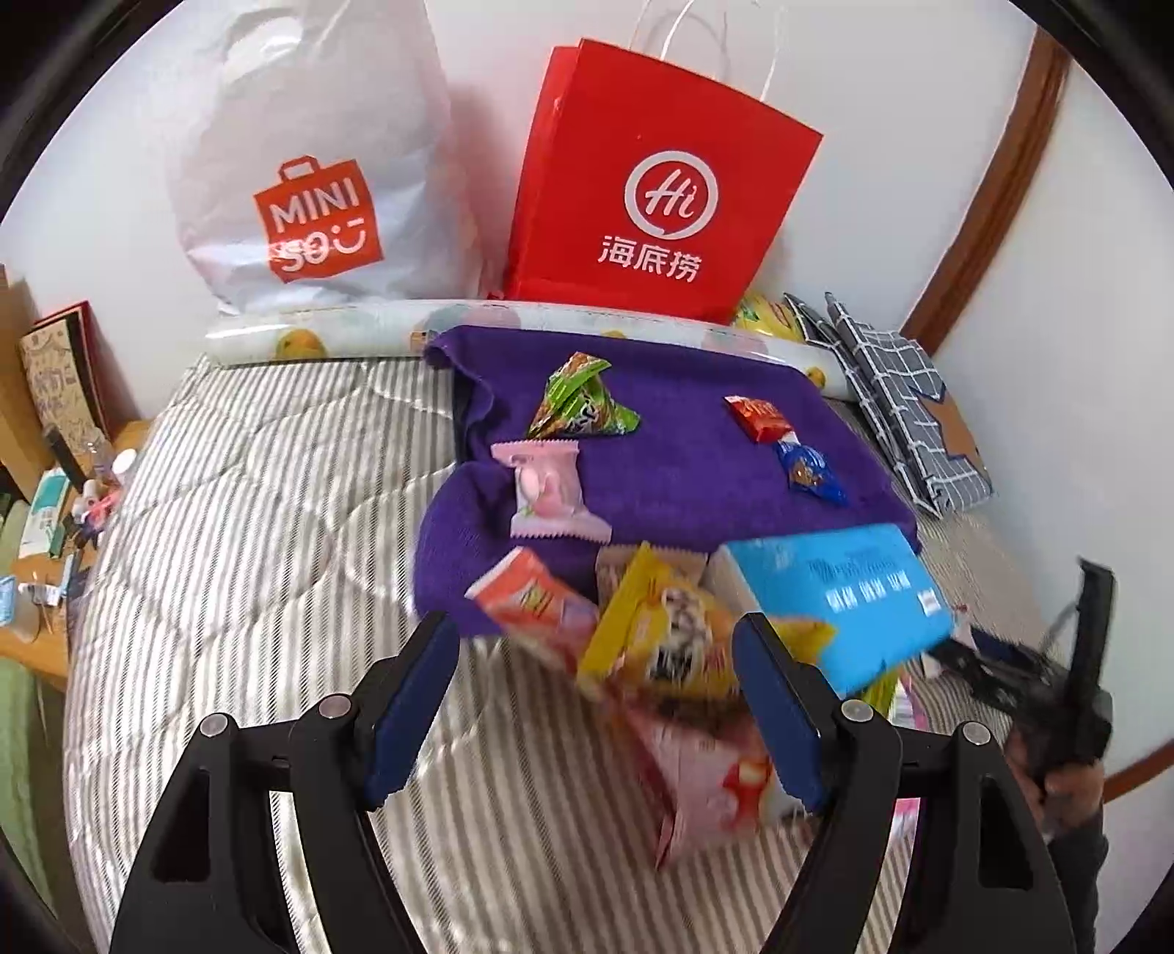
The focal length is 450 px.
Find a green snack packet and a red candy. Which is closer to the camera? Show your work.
Green snack packet: at (577, 405), depth ≈ 26.6 cm
Red candy: at (760, 419), depth ≈ 34.4 cm
Comparison: 26.6 < 34.4
Answer: green snack packet
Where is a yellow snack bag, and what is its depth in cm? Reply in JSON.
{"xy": [662, 634], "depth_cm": 14.7}
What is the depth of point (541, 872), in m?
0.131
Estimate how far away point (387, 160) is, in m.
0.208
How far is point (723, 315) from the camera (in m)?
0.420
